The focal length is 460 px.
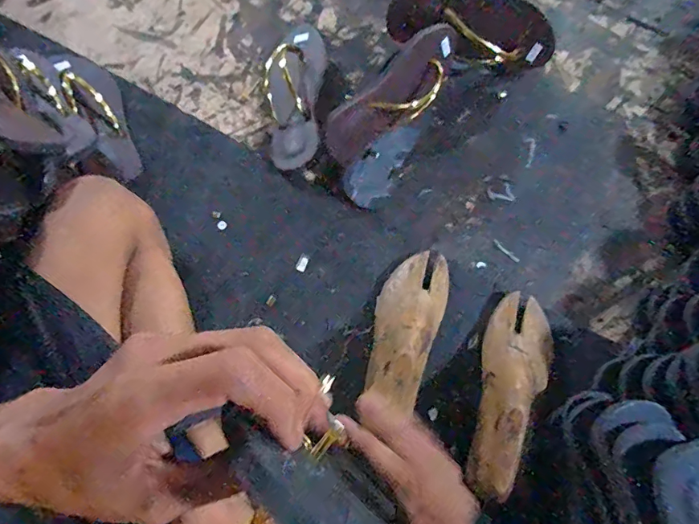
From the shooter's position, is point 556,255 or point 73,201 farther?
point 556,255

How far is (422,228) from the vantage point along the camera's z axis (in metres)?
0.613

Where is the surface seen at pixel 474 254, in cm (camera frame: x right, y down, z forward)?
(16.7, -1.0, 61.0)

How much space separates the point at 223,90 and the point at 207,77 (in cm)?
3.5

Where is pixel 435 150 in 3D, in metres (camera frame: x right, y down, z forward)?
(0.120, -0.155, 0.634)

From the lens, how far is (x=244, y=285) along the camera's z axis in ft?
1.919

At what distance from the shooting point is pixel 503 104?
660 millimetres

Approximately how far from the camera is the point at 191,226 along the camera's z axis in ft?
1.957

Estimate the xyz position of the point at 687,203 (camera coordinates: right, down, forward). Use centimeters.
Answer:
(46.1, -7.9, 62.1)

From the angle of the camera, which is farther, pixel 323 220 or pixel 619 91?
pixel 619 91

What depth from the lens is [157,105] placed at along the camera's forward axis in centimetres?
67.8

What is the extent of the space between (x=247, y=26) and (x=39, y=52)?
29.7cm

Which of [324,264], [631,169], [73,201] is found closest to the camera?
[73,201]

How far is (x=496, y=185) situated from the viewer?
2.086ft

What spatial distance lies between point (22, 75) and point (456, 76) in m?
0.572

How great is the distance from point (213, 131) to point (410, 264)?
13.72 inches

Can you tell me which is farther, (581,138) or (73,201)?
(581,138)

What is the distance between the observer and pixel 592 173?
65.3cm

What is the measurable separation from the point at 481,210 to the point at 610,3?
0.447m

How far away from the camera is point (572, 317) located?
58.8 cm

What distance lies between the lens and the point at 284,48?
62.8 cm

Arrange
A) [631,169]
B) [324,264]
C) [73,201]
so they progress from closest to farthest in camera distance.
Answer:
1. [73,201]
2. [324,264]
3. [631,169]

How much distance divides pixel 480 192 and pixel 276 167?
0.283 meters
